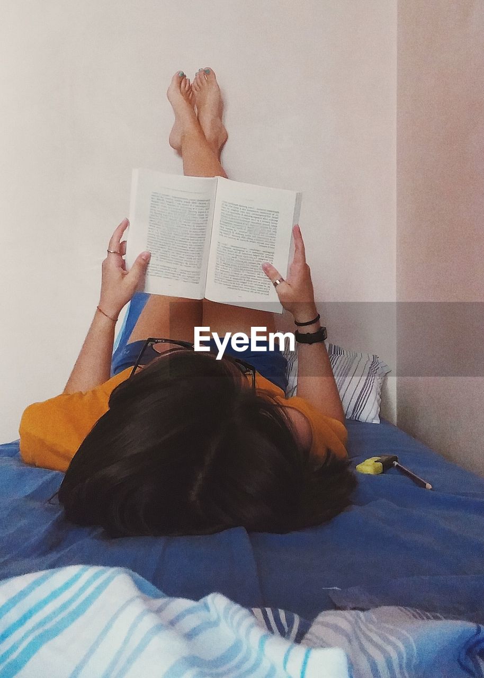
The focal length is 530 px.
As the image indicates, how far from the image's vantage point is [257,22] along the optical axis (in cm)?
158

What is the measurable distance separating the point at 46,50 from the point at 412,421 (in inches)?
59.5

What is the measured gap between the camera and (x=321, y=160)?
1620mm

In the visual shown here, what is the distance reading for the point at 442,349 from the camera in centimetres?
130

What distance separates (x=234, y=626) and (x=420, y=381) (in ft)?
4.09

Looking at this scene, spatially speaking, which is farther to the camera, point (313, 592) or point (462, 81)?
point (462, 81)

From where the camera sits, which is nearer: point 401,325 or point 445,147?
point 445,147

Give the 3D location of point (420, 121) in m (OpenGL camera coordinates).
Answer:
(0.49, 0.60, -1.44)

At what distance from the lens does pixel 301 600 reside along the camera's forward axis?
0.50m

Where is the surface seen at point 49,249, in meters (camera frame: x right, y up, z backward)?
(-0.57, 0.26, -1.56)

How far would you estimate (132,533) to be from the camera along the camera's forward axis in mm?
620

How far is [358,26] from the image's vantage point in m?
1.61

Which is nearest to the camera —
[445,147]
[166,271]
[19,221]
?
[166,271]

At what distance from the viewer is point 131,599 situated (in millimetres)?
325

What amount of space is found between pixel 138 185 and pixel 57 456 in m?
0.53

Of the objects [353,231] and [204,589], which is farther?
[353,231]

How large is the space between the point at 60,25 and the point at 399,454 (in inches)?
59.0

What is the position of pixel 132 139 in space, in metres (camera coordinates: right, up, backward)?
(-0.33, 0.59, -1.56)

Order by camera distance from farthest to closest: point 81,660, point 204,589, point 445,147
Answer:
point 445,147 > point 204,589 > point 81,660

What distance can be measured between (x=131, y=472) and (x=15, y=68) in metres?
1.44

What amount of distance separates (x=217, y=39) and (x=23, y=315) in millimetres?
1002

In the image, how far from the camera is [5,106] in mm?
1536

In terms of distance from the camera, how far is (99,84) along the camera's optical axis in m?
1.55
